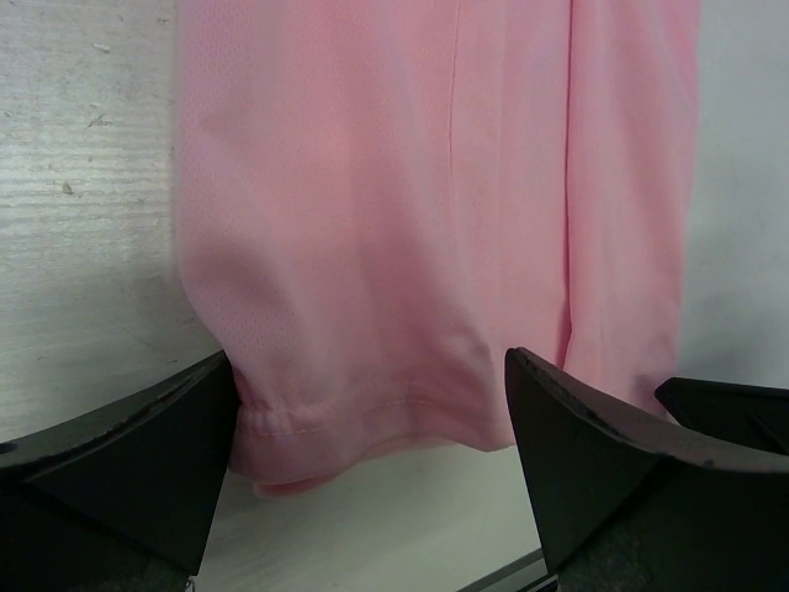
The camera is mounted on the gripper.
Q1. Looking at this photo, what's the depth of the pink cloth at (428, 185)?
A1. Approx. 7.0 in

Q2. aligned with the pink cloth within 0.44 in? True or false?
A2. False

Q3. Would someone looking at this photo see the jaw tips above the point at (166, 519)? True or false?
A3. True

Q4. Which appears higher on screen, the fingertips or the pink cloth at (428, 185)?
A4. The pink cloth at (428, 185)

